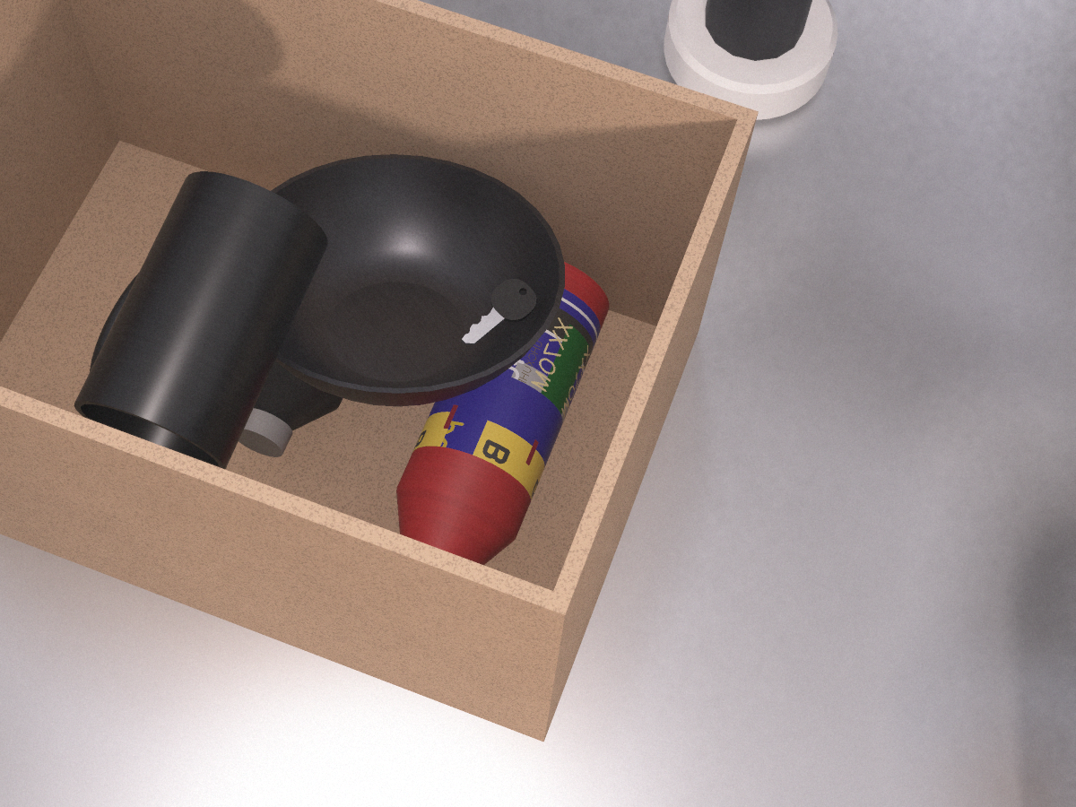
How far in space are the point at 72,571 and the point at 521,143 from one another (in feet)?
1.10

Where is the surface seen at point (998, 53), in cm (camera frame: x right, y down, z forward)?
(29.8, -22.7, 103.0)

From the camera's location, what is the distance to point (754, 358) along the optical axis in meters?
0.93

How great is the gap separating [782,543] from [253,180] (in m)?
0.38

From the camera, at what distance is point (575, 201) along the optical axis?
0.85 metres

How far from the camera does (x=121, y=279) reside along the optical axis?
3.067 ft

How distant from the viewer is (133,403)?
26.13 inches

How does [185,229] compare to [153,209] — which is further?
[153,209]

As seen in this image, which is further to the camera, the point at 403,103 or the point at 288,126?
the point at 288,126

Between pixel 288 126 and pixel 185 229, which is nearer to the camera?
pixel 185 229

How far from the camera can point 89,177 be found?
95.3 centimetres

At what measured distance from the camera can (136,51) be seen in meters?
0.88

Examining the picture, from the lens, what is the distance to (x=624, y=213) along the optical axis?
2.758 feet

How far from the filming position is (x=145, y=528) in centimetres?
74.9

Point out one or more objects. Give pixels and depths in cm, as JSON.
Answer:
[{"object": "key", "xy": [504, 308], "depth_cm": 79.6}, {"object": "mug", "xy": [203, 317], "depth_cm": 67.7}]

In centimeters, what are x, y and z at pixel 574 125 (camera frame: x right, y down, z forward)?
(1.8, -13.8, 78.7)

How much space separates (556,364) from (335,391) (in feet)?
0.51

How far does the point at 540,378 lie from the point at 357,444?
0.12m
